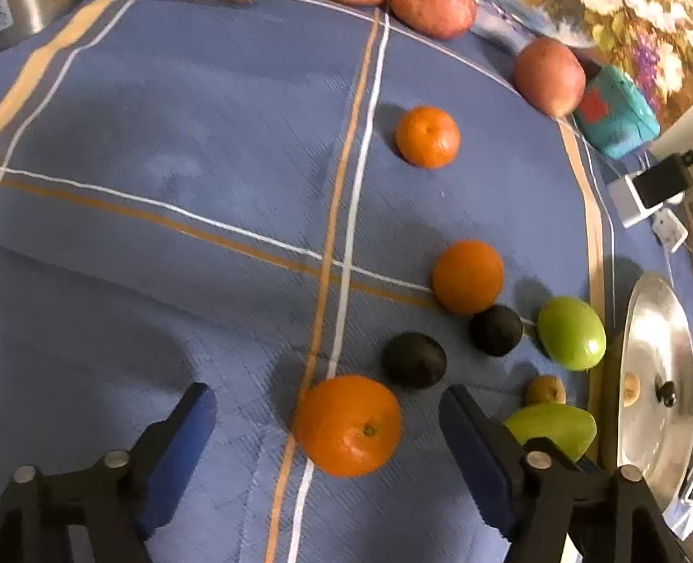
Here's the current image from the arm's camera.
**Question:** Give an estimate of the distance between the surface at (564, 255) and the surface at (66, 262). Give it in metres.
**Answer:** About 0.297 meters, straight-line.

**Question:** Give an estimate of the distance between the surface at (243, 561) and the surface at (481, 530). Give it in metres.
**Answer:** About 0.124 meters, straight-line.

**Question:** Give an estimate of the distance between the surface at (81, 529) and the surface at (180, 473). Give it in metres.
**Answer:** About 0.088 meters, straight-line.

**Question:** Camera-wise, the surface at (180, 473) or the surface at (481, 530), which is closer?
**Answer:** The surface at (180, 473), it seems.

**Question:** Checking: how far is the surface at (552, 37) from my camera right now? Give it in metres.
**Answer:** Around 0.272 meters.

**Question:** Find the depth of the surface at (564, 255). Give it in metres.
**Answer:** 0.219 meters, roughly.

**Question:** I'd like the distance from the camera to the surface at (81, 529). Give it in metres.
**Answer:** Around 0.088 meters.

**Question:** How far is the surface at (66, 262) from me, looking through this camera? Give it in metres.
**Answer:** Roughly 0.119 meters from the viewpoint.

